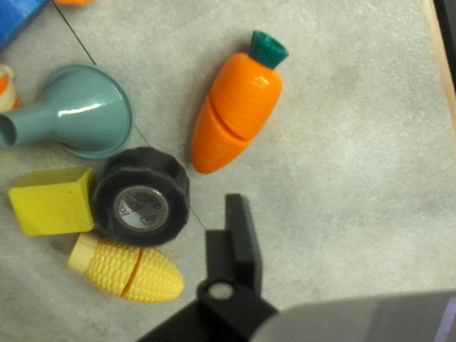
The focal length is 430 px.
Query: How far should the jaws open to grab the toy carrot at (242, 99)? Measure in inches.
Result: About 1.3 inches, judging by the image.
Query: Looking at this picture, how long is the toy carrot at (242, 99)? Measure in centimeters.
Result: It's about 8.0 centimeters long.
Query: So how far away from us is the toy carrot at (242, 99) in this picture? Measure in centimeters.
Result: The depth is 21.3 centimeters.
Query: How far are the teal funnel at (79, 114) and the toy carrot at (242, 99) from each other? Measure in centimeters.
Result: Around 8.3 centimeters, point to point.
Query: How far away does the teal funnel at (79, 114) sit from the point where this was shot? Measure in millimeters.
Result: It's roughly 220 millimeters from the lens.
